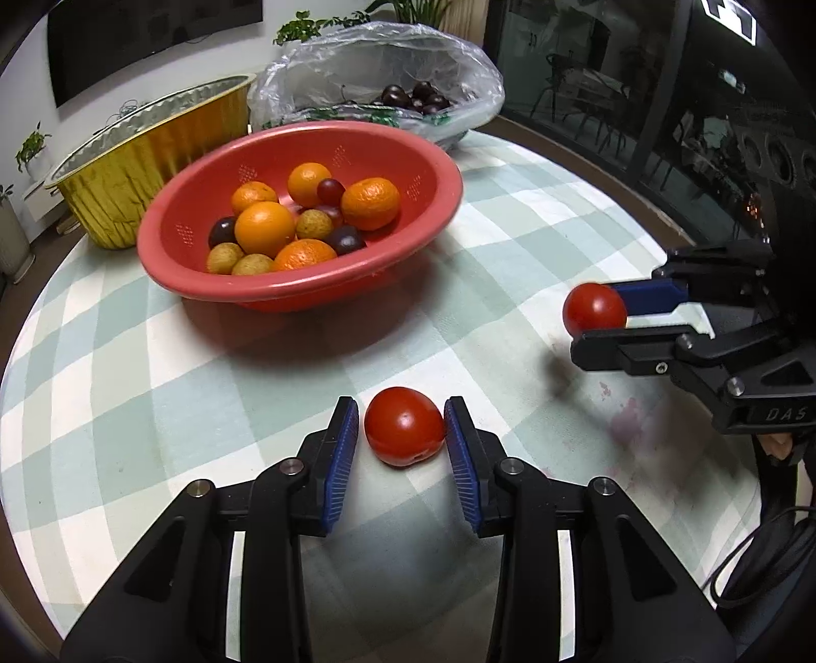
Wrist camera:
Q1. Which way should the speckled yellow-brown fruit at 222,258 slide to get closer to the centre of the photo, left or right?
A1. right

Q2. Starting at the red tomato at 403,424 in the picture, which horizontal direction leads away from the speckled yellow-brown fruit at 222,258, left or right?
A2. right

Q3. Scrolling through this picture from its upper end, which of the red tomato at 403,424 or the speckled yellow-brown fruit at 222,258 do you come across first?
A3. the speckled yellow-brown fruit

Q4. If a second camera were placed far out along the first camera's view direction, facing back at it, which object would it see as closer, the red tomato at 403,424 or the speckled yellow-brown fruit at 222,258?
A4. the speckled yellow-brown fruit

